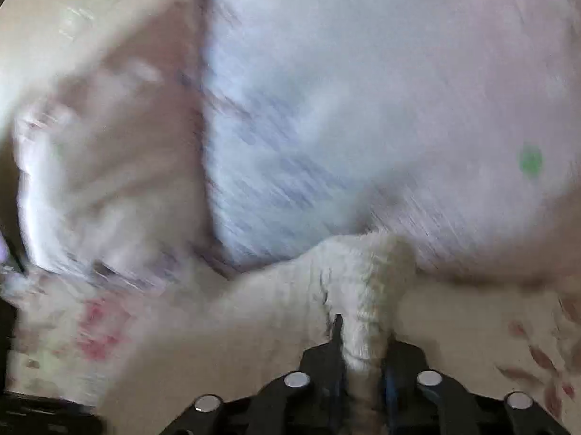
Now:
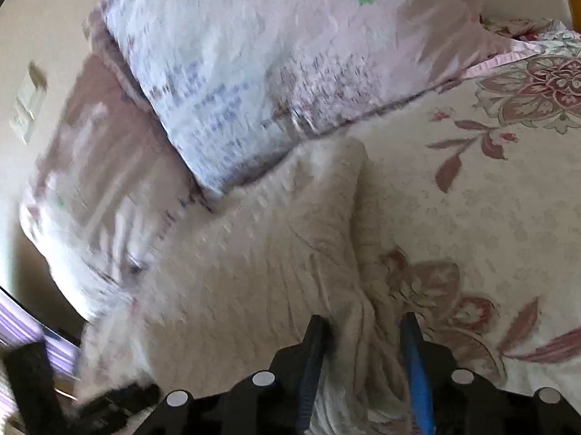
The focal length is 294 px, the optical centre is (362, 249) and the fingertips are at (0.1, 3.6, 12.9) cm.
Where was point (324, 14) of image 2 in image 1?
[478, 156]
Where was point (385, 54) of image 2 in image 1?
[504, 235]
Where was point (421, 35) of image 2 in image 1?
[545, 230]
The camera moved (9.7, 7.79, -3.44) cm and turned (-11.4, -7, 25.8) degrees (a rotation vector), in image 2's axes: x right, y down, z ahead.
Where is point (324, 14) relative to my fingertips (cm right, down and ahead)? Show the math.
Match in image 1: (478, 156)
Lens distortion: too large to triangulate
Depth ≈ 20.2 cm
Right of the camera ≈ -3.5 cm
Down from the camera ≈ -21.4 cm
Offset = (right, down, depth) - fingertips = (-3.5, -21.4, 20.2) - (0.1, 3.6, 12.9) = (-3.6, -25.0, 7.3) cm
Would the fingertips close on that exact spot? no
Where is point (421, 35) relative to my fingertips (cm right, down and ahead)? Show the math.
Match in image 1: (545, 230)
Lens distortion: too large to triangulate
Depth ≈ 22.1 cm
Right of the camera ≈ 5.5 cm
Down from the camera ≈ -20.4 cm
Offset = (right, down, depth) - fingertips = (5.5, -20.4, 22.1) - (0.1, 3.6, 12.9) = (5.4, -24.0, 9.2) cm
Would the fingertips close on that exact spot? no
